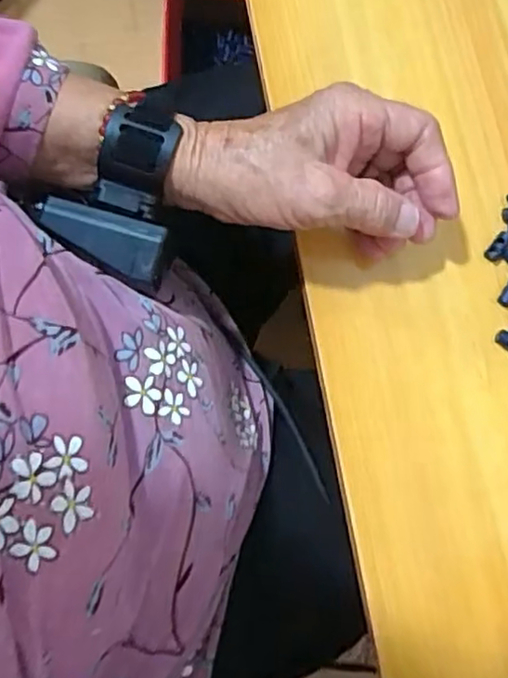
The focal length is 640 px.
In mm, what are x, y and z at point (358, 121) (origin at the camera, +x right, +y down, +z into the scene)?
(50, -104, 293)

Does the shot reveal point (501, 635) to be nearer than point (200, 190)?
No

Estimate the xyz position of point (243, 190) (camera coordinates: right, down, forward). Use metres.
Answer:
(-0.005, -0.072, 0.296)

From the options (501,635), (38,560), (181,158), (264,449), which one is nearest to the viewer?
(38,560)

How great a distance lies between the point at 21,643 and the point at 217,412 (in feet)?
0.47

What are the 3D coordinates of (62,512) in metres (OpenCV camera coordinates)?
(-0.075, 0.063, 0.261)

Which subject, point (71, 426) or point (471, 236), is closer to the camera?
point (71, 426)

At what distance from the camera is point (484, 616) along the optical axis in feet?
1.21

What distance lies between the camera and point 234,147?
11.66 inches

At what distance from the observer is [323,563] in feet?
1.40

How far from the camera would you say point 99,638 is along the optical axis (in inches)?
11.11

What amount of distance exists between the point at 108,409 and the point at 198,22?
27.59 inches

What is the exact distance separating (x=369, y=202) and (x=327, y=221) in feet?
0.07

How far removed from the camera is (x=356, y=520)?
1.225 feet

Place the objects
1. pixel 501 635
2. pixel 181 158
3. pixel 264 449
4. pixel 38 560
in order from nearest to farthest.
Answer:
pixel 38 560
pixel 181 158
pixel 501 635
pixel 264 449

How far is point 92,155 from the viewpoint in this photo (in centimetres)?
31.1

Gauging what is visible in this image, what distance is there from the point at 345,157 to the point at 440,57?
0.12 meters

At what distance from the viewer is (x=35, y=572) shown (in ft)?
0.82

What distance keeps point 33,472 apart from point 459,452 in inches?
8.96

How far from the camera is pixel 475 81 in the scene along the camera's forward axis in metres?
0.37

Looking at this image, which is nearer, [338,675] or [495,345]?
[495,345]

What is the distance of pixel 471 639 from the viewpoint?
1.202 ft

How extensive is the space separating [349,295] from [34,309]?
7.15 inches
